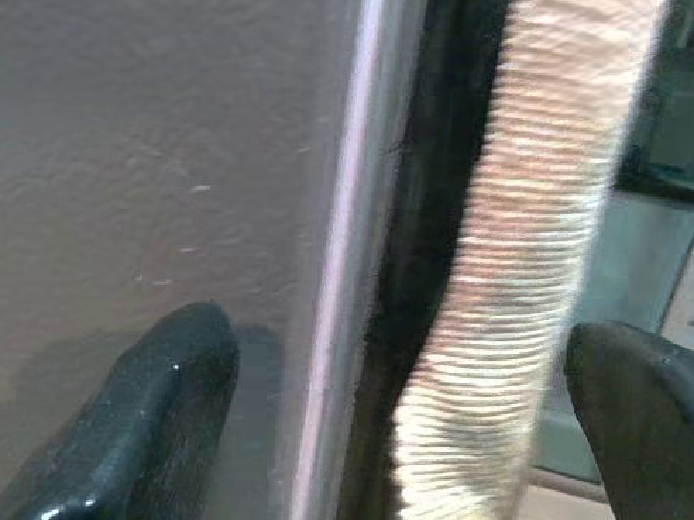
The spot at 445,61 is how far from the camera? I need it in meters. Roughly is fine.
The spot at 445,61 appears at a camera distance of 0.09 meters.
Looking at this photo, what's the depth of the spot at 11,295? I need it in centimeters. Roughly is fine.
From the lens, the spot at 11,295 is about 12 centimeters away.
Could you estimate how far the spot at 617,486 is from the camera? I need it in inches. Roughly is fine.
The spot at 617,486 lies at roughly 3 inches from the camera.
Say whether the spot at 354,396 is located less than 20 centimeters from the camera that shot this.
yes
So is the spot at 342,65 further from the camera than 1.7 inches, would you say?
yes
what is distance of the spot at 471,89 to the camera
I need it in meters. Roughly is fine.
Looking through the camera, the spot at 471,89 is about 0.09 meters away.
